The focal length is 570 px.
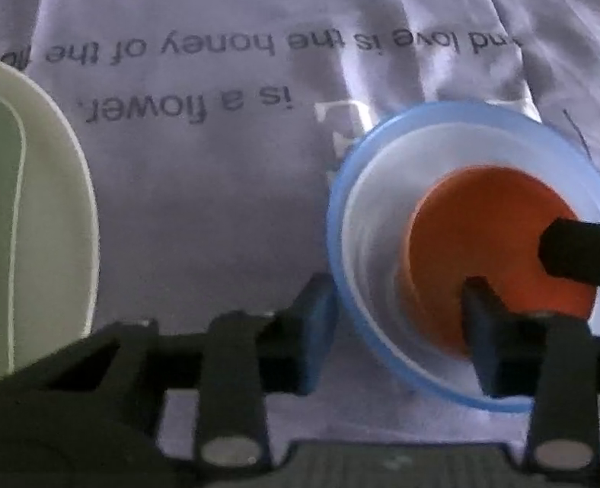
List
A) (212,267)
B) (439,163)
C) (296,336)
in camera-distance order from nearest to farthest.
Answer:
(296,336) → (439,163) → (212,267)

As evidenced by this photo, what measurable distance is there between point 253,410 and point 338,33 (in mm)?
207

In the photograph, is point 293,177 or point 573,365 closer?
point 573,365

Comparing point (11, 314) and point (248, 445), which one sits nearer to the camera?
point (248, 445)

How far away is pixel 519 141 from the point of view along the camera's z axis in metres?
0.165

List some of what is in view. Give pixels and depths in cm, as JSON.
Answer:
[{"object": "blue-rimmed translucent plastic bowl", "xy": [371, 240], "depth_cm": 15.4}]

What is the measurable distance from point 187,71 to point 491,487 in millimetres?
209

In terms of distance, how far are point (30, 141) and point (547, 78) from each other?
233 mm

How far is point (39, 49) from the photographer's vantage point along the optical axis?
222mm

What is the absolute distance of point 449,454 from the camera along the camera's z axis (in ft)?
0.209

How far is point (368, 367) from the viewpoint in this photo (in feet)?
0.606

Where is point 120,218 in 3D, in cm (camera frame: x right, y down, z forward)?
(-6.5, -0.7, 19.7)

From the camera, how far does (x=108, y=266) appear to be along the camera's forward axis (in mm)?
189

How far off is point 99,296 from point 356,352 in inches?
3.48

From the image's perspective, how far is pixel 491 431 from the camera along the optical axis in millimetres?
177

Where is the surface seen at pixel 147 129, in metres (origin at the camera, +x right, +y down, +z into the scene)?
(-0.061, -0.043, 0.213)

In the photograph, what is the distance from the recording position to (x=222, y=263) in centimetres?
19.5

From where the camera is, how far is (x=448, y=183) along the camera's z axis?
0.157 m
